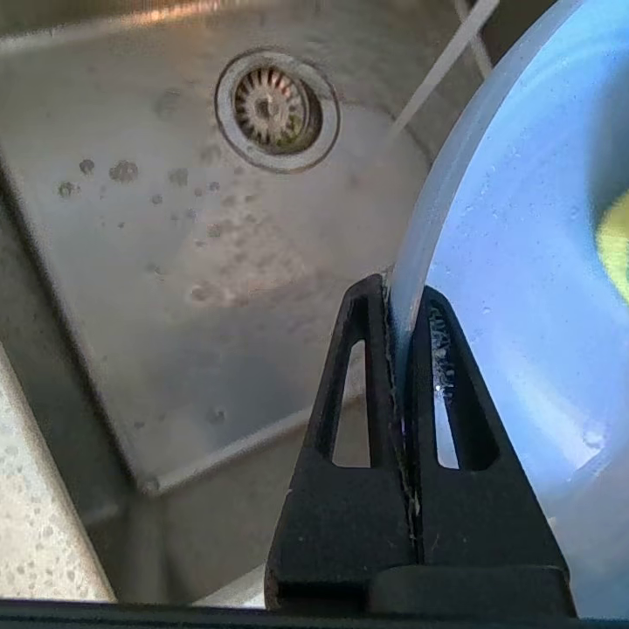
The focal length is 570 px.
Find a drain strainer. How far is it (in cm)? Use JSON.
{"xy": [275, 97], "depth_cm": 52.6}
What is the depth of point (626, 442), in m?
0.22
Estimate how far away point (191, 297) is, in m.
0.48
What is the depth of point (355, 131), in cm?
55.4
